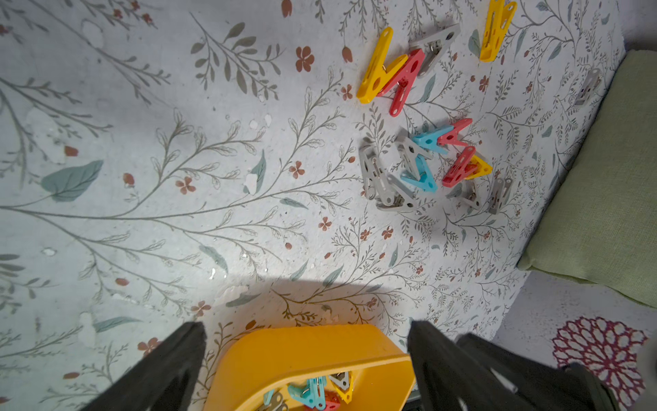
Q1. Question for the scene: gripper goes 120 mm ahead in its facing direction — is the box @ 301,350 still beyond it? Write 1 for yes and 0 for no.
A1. 0

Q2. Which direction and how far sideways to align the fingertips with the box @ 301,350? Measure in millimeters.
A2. Left: 10 mm

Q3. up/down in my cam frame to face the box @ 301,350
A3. Down

